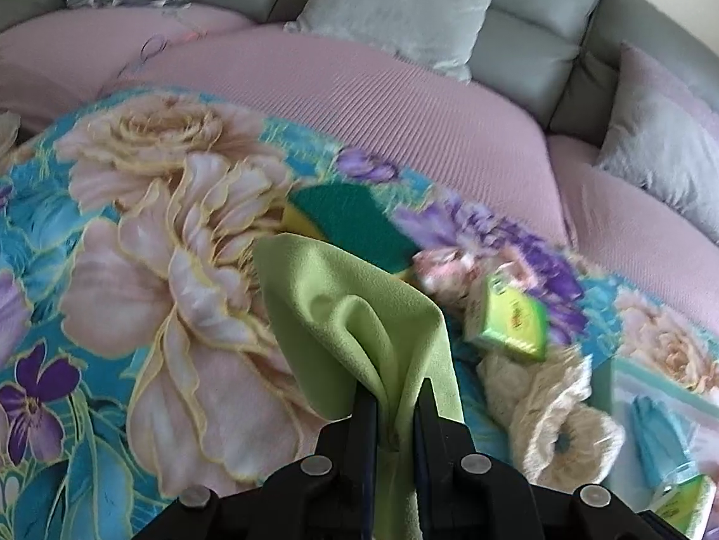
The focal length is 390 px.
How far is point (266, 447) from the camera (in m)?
0.188
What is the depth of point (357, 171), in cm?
37.0
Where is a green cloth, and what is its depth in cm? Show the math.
Pixel: (352, 318)
Endpoints: (317, 412), (449, 346)
Apparent size = √((449 − 317)² + (412 − 346)²) = 148 px
Physical size ≈ 4.7 cm
Distance = focal length × physical size ÷ apparent size = 390 × 4.7 ÷ 148 = 12.4 cm
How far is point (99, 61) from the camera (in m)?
0.470
